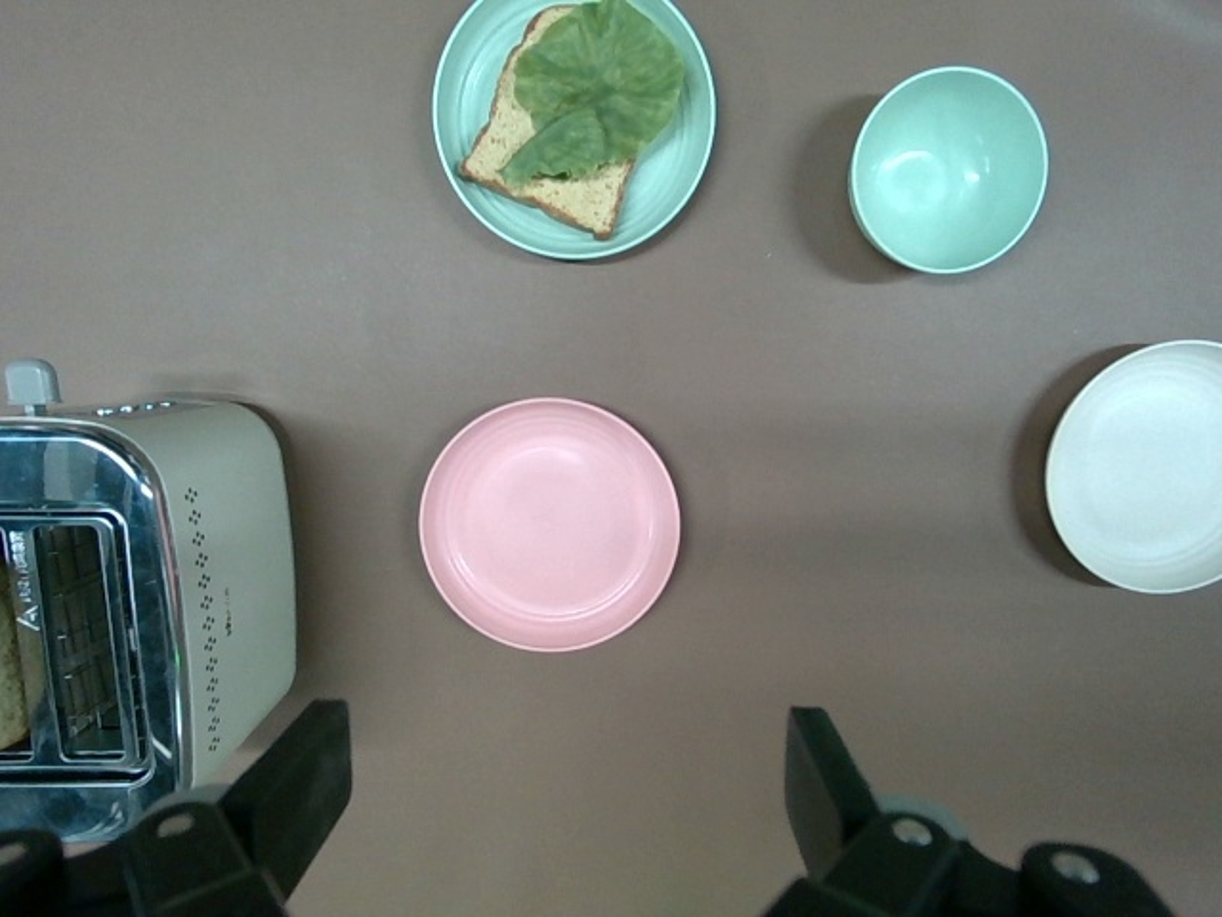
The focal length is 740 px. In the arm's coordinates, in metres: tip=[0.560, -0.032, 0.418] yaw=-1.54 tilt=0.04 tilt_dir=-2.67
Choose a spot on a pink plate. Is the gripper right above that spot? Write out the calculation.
Pink plate: at (548, 505)
Where the gripper would land: (596, 482)
Offset right in the image ≈ -0.038 m
Offset up in the image ≈ -0.017 m
Image right, in the arm's axes = (cos(yaw), sin(yaw)) = (cos(-1.54), sin(-1.54)) = (0.031, -1.000)
Image up, in the arm's axes = (-sin(yaw), cos(yaw)) = (1.000, 0.031)
Move = offset right × image right + offset up × image up = -0.038 × (0.031, -1.000) + (-0.017) × (1.000, 0.031) = (-0.018, 0.037) m
Goal = tip + move = (0.560, -0.032) + (-0.018, 0.037) = (0.542, 0.005) m
Length of the move = √((-0.018)² + 0.037²) = 0.041 m
Lined up (within 0.02 m)? 0.041 ≥ 0.02, so no
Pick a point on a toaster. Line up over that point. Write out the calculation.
Toaster: at (149, 612)
Where the gripper would land: (596, 482)
Offset right in the image ≈ -0.247 m
Offset up in the image ≈ -0.043 m
Image right, in the arm's axes = (cos(yaw), sin(yaw)) = (cos(-1.54), sin(-1.54)) = (0.031, -1.000)
Image up, in the arm's axes = (-sin(yaw), cos(yaw)) = (1.000, 0.031)
Move = offset right × image right + offset up × image up = -0.247 × (0.031, -1.000) + (-0.043) × (1.000, 0.031) = (-0.051, 0.246) m
Goal = tip + move = (0.560, -0.032) + (-0.051, 0.246) = (0.509, 0.214) m
Length of the move = √((-0.051)² + 0.246²) = 0.251 m
Lined up before the move (within 0.02 m)? 0.251 ≥ 0.02, so no
